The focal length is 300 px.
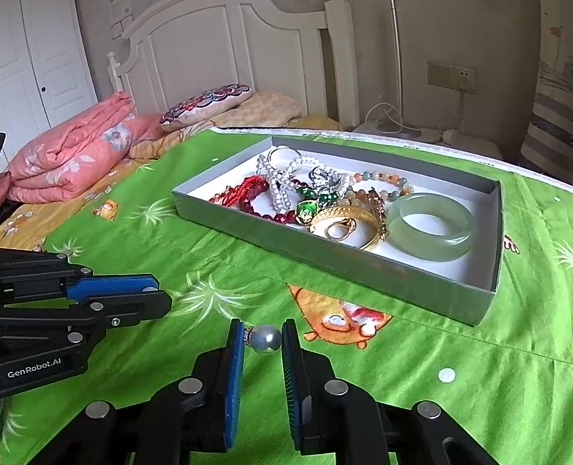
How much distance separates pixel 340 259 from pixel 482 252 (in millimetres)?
123

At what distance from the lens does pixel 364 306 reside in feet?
0.599

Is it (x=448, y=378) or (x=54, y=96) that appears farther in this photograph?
(x=54, y=96)

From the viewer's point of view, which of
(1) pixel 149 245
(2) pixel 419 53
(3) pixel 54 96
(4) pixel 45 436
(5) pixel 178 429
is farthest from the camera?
(3) pixel 54 96

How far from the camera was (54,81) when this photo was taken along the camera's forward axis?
1.477m

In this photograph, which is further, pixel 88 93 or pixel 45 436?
pixel 88 93

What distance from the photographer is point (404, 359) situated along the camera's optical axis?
0.148 m

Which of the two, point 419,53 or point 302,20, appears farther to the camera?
point 302,20

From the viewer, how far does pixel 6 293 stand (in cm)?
11.3

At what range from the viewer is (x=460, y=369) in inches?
5.33

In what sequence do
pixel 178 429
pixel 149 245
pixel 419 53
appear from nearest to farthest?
pixel 178 429, pixel 149 245, pixel 419 53

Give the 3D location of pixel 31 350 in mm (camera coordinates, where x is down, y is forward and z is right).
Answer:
(46, 81, -103)

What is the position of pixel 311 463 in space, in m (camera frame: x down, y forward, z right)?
(0.105, 0.108, 0.014)

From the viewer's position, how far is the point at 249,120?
0.947 m

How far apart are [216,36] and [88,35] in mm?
1335

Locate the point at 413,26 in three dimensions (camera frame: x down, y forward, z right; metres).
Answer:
(-0.696, 0.769, 0.439)

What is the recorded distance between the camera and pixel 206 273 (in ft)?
0.734

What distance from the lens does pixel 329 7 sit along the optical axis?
0.817 m

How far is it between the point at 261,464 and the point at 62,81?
246.9 cm

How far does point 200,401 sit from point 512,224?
303mm

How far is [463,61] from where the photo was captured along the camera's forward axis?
29.55 inches

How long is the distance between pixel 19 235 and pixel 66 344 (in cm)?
103.7

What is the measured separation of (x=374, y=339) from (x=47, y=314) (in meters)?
0.175
